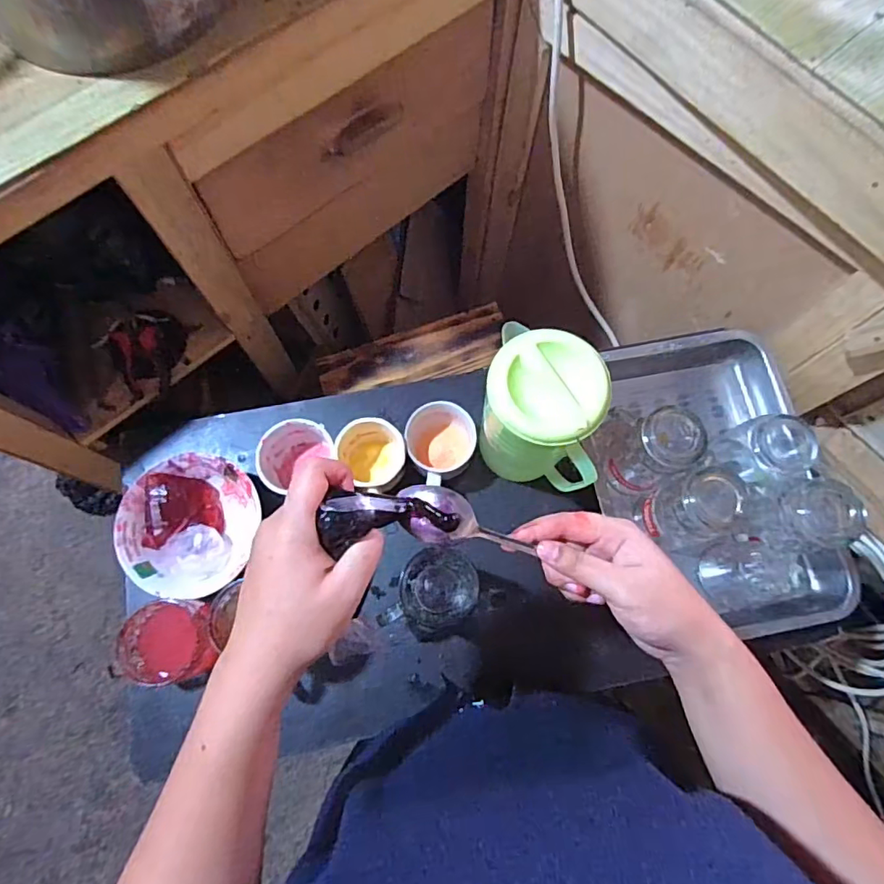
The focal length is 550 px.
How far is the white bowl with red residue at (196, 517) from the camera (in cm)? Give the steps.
Opposite edges: (113, 521), (262, 520)
Real size ≈ 16.4 cm
Size in pixels = sqrt((262 - 113)^2 + (521 - 520)^2) = 149 px
Depth = focal length * real size / size in pixels = 550 * 16.4 / 149 = 60.5 cm
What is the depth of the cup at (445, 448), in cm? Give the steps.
Opposite edges: (439, 401), (439, 485)
Real size ≈ 9.7 cm
Size in pixels = 485 - 401 = 84 px
Depth = focal length * real size / size in pixels = 550 * 9.7 / 84 = 63.5 cm
